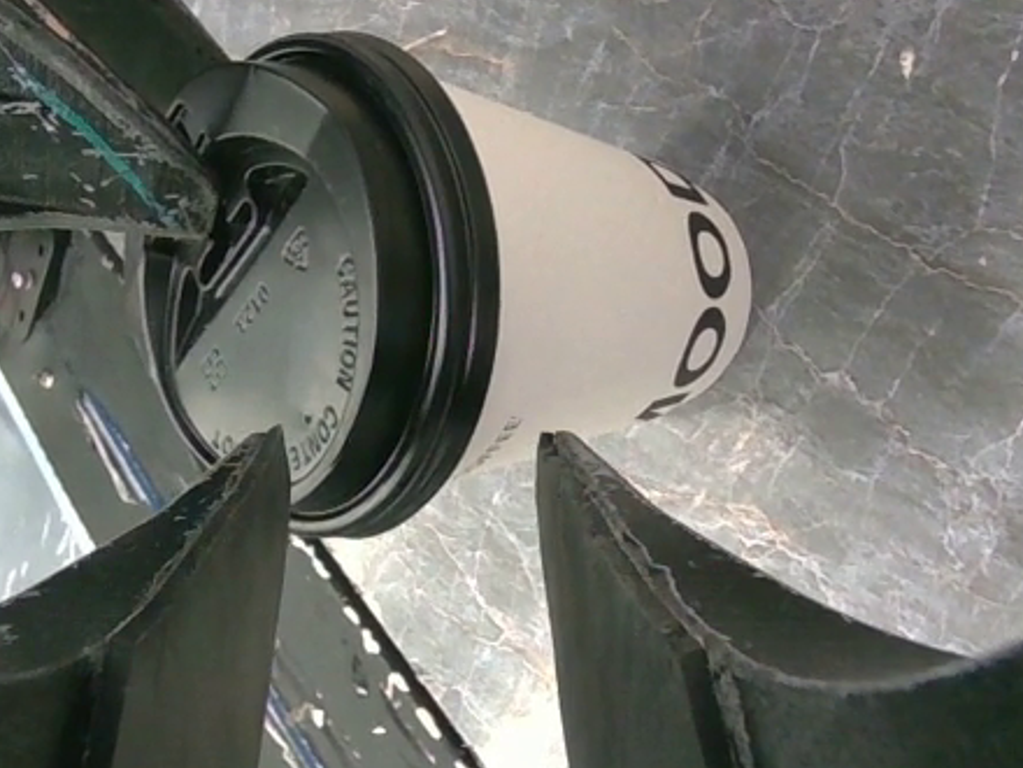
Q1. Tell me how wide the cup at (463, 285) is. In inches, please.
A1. 4.1 inches.

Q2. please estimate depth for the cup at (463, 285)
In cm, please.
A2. 15.0 centimetres.

